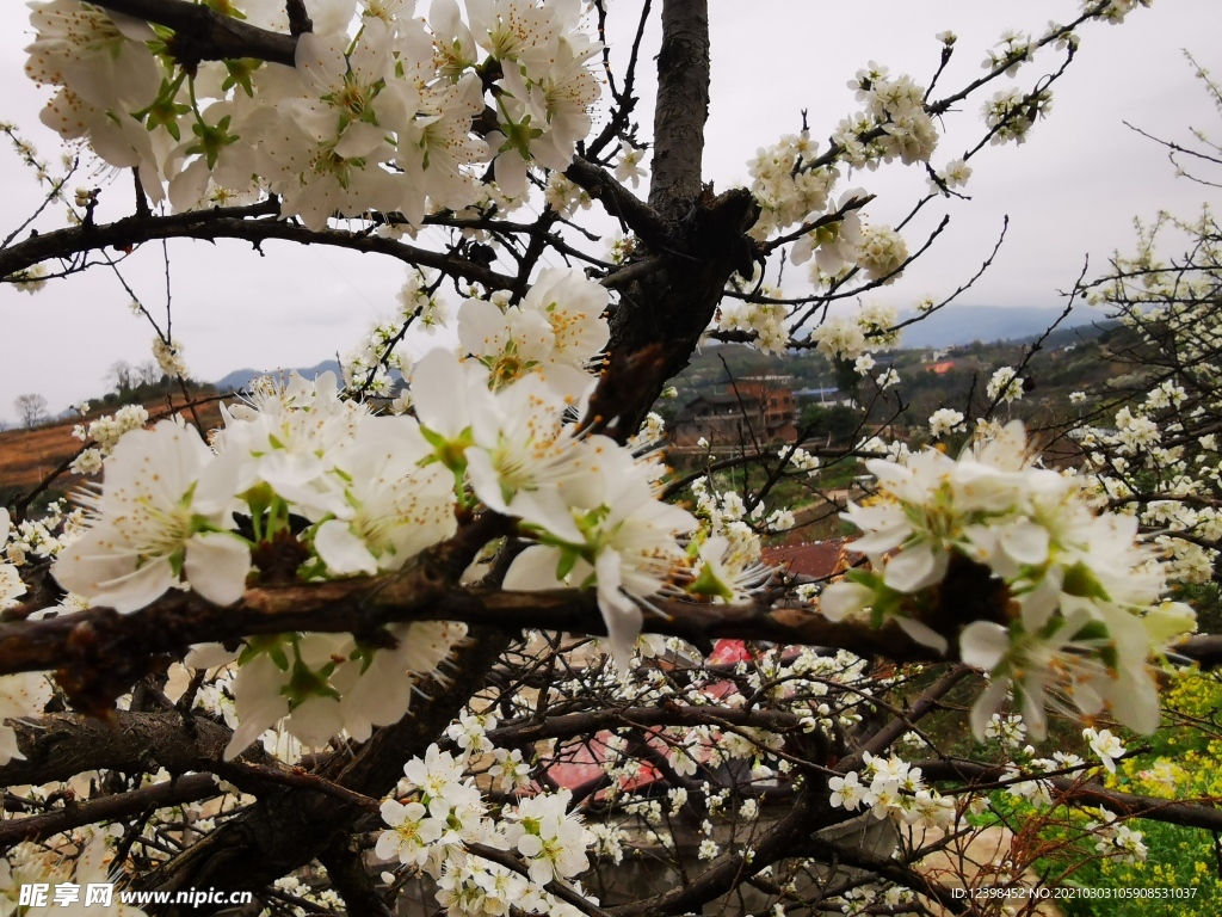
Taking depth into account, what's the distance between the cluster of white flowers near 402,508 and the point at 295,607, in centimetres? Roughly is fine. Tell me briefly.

Around 2 cm, point to point.

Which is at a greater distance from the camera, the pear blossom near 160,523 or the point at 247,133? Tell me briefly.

I'd go with the point at 247,133.

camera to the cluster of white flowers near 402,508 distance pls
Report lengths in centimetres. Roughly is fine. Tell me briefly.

It's about 12 cm away.

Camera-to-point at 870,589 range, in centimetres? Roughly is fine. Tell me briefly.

Approximately 12 cm.

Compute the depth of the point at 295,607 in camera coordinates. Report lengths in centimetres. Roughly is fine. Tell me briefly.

That's 11 cm.

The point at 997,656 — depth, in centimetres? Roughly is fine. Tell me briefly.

I'd say 11 cm.

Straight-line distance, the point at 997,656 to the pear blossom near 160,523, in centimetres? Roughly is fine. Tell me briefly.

I'd say 12 cm.

